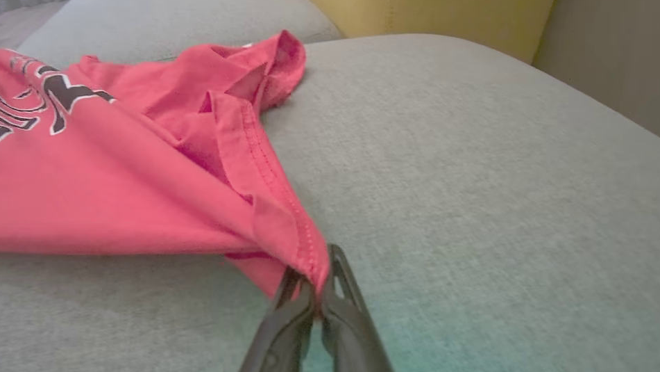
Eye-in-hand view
1. Let me know the depth of point (540, 19). Use m. A rough figure will do.
around 0.59 m
2. Depth comparison between point (11, 155) and point (282, 7): which is farther?
point (282, 7)
3. Work out whether point (457, 143) or point (37, 361) is the more distant one.
point (457, 143)
4. What's the 3D distance point (282, 7) to point (457, 143)? Use m. A rough figure will do.
around 0.51 m
5. Find out if point (251, 146) is farther than 0.2 m from the camera
no
6. Is point (475, 233) less than 0.4 m from the camera?
yes
